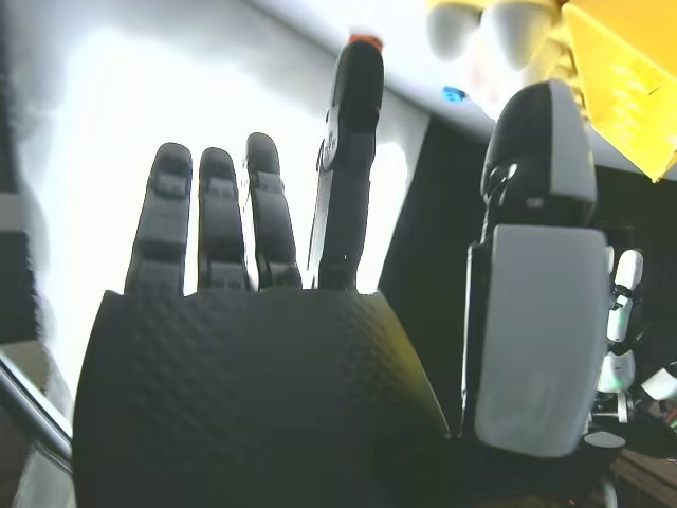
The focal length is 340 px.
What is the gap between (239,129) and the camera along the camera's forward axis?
43.0cm

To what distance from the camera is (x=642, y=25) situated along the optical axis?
0.166 meters
